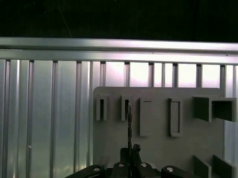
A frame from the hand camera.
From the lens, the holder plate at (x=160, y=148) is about 23.4 cm away.
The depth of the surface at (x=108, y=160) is 23.4 cm.
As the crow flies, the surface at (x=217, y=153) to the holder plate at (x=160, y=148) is 9.2 cm.
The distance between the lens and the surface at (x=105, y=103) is 21.4 cm.
